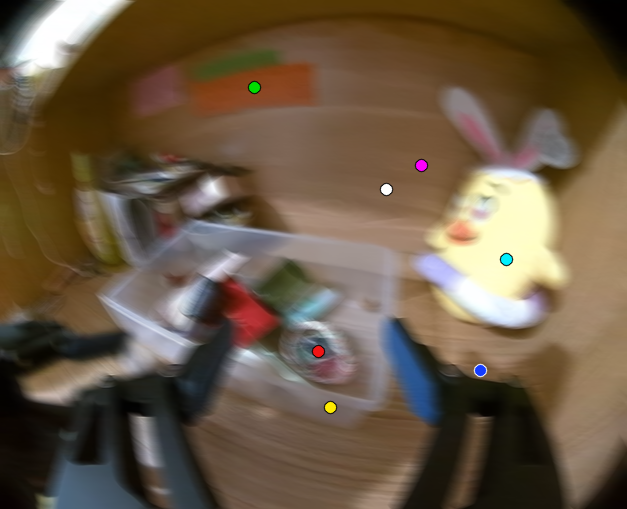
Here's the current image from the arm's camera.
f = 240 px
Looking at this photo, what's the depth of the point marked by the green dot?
Around 27.7 cm.
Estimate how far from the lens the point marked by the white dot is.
Somewhere near 31.6 cm.
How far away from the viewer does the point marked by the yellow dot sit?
Depth: 13.4 cm.
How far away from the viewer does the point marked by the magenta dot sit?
I'd estimate 28.1 cm.
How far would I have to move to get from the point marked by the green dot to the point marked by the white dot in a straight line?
Approximately 24.2 cm.
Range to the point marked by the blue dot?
I'd say 18.4 cm.
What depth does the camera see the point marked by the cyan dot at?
The camera is 16.2 cm from the point marked by the cyan dot.
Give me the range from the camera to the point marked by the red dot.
Approximately 20.9 cm.
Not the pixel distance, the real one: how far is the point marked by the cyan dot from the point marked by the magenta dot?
17.4 cm or so.
